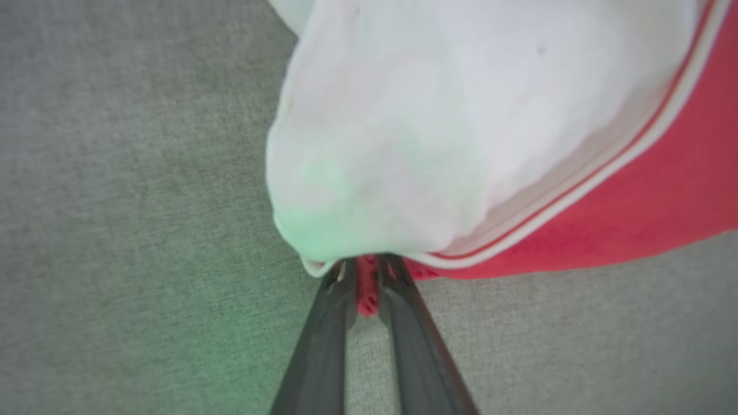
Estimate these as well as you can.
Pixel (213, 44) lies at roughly 9.7cm from the camera.
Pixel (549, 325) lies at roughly 12.9cm from the camera.
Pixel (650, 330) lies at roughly 14.2cm from the camera.
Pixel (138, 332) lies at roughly 10.3cm from the camera.
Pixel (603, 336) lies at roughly 13.7cm from the camera.
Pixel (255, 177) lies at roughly 10.2cm from the camera.
